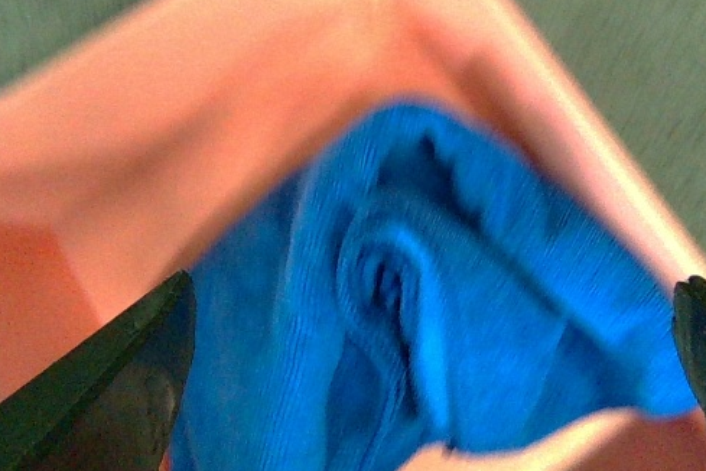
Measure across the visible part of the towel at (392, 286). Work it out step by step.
Actual span ≈ 13.7 cm
Edge pixels: (350, 129), (434, 442)
Apparent span = √((434 − 350)² + (442 − 129)²) = 324 px
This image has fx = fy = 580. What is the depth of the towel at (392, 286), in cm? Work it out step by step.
Distance = focal length × actual span / apparent span = 580 × 13.7 / 324 = 24.5 cm
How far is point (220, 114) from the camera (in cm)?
31.7
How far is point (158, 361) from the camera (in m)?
0.087
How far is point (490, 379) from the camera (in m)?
0.233
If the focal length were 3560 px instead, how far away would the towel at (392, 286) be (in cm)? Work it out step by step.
Distance = focal length × actual span / apparent span = 3560 × 13.7 / 324 = 150.5 cm
